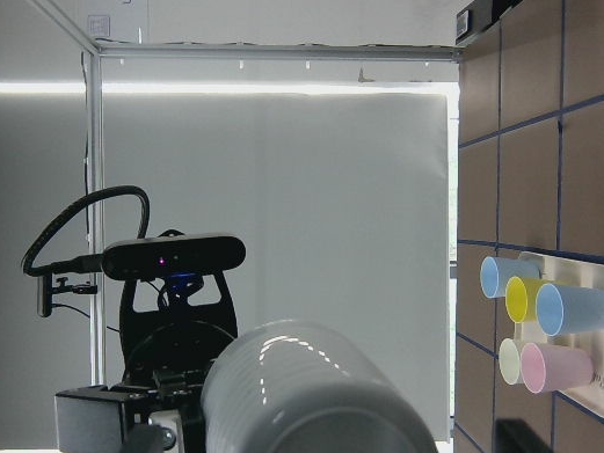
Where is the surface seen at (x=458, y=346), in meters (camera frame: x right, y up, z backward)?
(0.399, -0.309, -1.384)

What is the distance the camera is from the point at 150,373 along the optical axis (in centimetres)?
29.6

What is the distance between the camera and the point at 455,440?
4.642 feet

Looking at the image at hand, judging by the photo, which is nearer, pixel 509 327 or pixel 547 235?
pixel 547 235

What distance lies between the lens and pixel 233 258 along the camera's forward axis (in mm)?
337

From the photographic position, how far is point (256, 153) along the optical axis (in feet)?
8.20

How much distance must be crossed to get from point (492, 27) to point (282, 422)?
122.5cm

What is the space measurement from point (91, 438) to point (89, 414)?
0.01 metres

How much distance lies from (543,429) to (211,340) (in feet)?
2.84

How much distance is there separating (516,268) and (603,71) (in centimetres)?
35.1

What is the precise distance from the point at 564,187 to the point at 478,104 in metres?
0.42

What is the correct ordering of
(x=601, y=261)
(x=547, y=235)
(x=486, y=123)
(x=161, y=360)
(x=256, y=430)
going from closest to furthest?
1. (x=256, y=430)
2. (x=161, y=360)
3. (x=601, y=261)
4. (x=547, y=235)
5. (x=486, y=123)

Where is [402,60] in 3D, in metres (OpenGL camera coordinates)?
(0.261, 0.429, -1.418)

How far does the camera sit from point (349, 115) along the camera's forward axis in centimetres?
250.3

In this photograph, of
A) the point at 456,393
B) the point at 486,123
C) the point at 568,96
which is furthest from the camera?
the point at 456,393

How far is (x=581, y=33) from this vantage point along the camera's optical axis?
0.87 m

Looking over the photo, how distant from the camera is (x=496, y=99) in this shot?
117.0cm

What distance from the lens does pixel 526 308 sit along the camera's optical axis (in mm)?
864

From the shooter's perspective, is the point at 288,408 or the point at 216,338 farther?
the point at 216,338

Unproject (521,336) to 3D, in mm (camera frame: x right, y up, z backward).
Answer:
(421, -212, -1044)

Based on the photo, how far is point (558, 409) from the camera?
3.024ft

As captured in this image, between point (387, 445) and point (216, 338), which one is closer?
point (387, 445)

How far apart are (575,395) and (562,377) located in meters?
0.09
